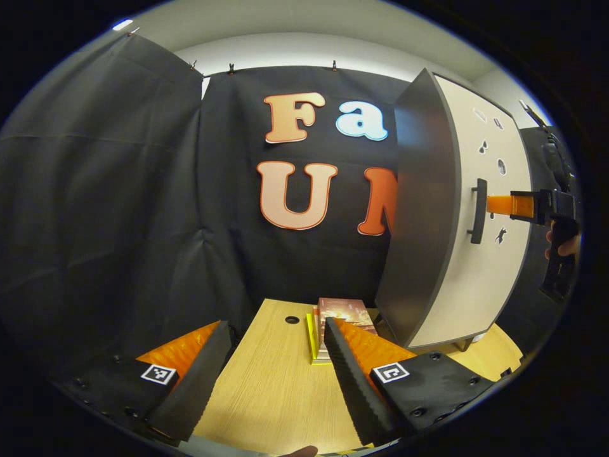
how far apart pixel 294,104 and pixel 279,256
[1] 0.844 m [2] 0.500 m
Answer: [1]
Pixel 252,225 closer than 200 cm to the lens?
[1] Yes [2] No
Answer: [1]
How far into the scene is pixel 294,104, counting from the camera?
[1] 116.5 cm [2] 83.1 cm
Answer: [2]
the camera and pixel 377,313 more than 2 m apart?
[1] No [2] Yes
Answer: [1]
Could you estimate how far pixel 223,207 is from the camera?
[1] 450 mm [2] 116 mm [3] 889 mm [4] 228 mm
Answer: [3]
